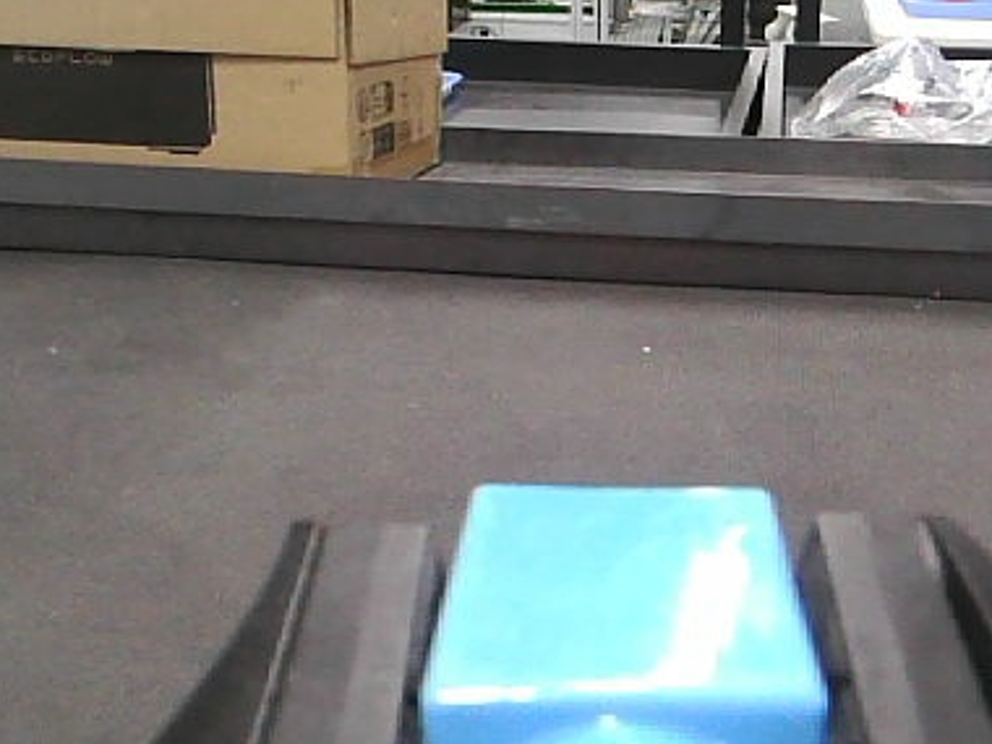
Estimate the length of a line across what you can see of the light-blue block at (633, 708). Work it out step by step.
Physical span ~ 2.8 cm
Edges: (421, 708), (828, 708)
Apparent span = 828 - 421 = 407 px
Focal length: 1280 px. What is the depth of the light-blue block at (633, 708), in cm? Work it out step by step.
Distance = focal length * physical span / apparent span = 1280 * 2.8 / 407 = 8.8 cm
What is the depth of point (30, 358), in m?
0.89
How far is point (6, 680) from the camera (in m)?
0.59
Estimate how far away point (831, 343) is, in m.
0.91
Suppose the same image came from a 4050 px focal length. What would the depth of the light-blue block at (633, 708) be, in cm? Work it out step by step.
Distance = focal length * physical span / apparent span = 4050 * 2.8 / 407 = 27.9 cm
